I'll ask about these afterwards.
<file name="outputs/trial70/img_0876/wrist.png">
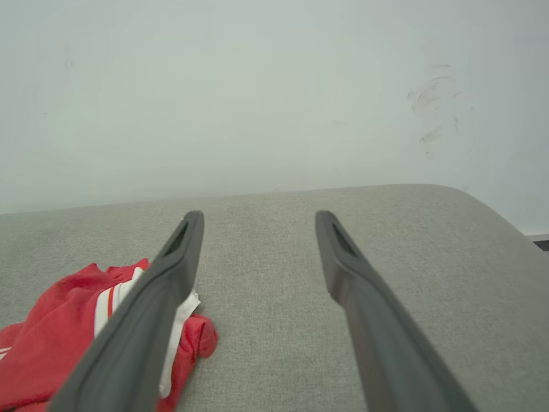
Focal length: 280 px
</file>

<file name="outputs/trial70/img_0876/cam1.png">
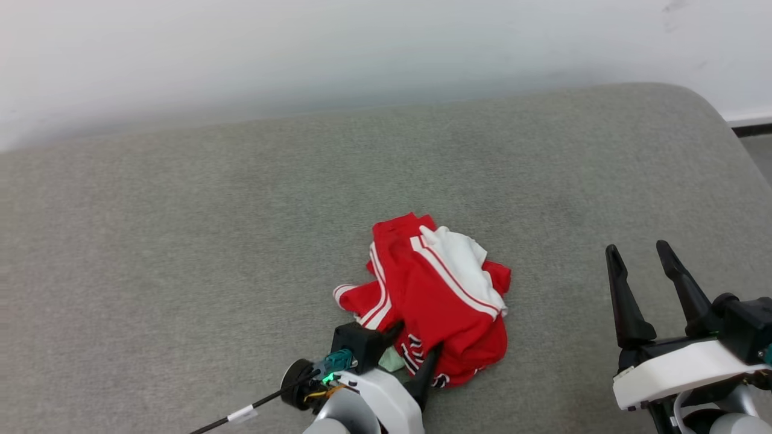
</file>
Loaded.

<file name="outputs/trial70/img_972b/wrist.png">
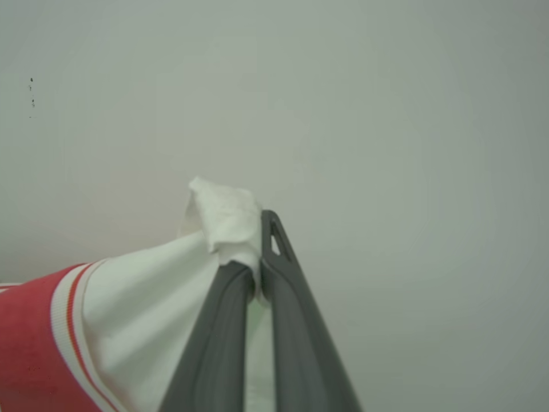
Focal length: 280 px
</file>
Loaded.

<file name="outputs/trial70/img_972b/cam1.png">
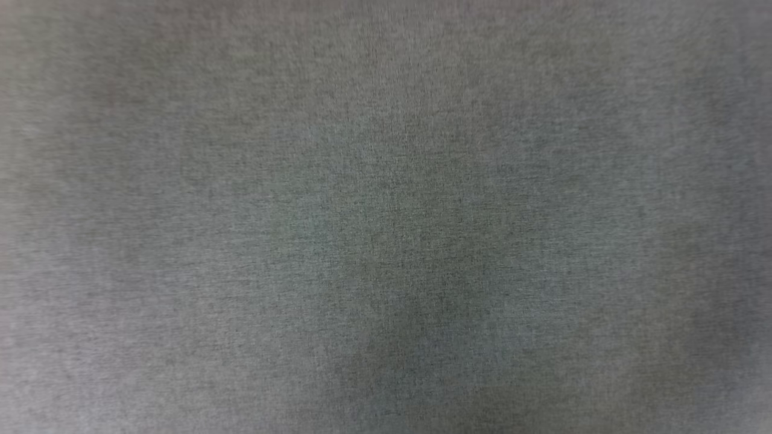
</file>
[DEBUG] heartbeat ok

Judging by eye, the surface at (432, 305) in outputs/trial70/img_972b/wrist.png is 31.1 cm from the camera.
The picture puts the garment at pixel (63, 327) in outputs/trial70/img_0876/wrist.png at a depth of 19.6 cm.
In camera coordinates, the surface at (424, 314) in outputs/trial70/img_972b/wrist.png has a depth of 31.2 cm.
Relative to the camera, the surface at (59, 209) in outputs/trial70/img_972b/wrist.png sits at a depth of 32.4 cm.
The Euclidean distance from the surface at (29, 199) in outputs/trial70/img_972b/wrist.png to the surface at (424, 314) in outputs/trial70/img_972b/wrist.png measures 49.1 cm.
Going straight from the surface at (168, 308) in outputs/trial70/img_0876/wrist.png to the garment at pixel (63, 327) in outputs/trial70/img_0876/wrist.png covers 19.4 cm.
